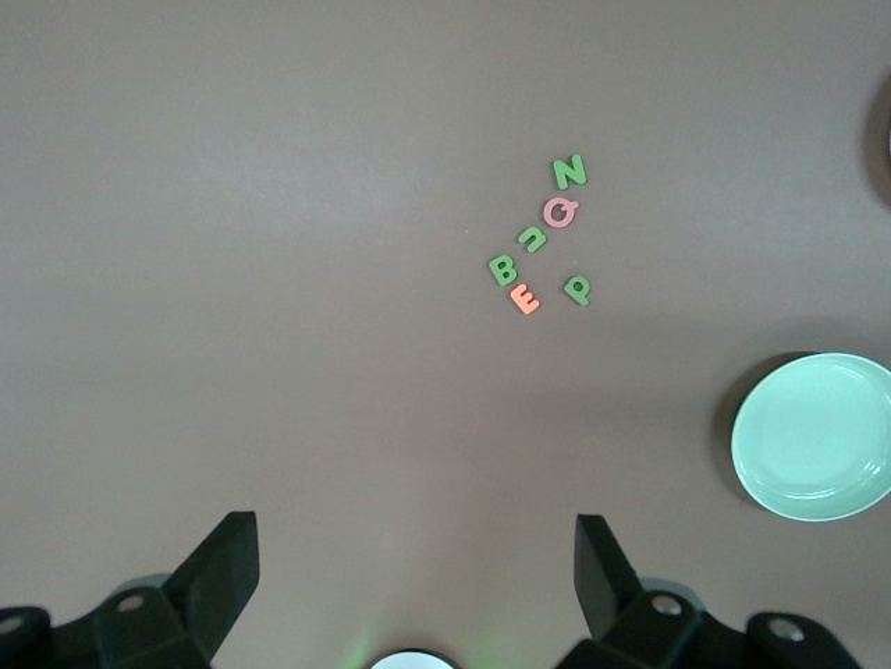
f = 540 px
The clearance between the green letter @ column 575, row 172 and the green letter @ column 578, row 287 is 9.5 cm.
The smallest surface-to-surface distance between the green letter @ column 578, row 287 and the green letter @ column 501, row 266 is 5.5 cm.
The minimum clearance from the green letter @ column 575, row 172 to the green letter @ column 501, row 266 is 9.2 cm.
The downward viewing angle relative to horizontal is 79°.
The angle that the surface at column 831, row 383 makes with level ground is 3°.
